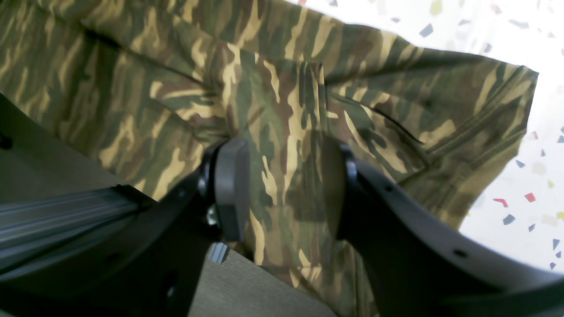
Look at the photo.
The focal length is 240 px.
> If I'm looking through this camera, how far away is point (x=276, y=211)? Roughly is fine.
about 9 in
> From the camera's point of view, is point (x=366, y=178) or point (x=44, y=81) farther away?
point (x=44, y=81)
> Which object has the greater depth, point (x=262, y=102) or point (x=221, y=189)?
point (x=262, y=102)
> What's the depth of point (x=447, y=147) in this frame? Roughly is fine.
about 8 in
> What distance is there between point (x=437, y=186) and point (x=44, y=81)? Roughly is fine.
about 19 in
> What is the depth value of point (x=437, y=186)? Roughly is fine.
about 9 in
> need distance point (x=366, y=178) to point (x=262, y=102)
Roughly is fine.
about 7 in
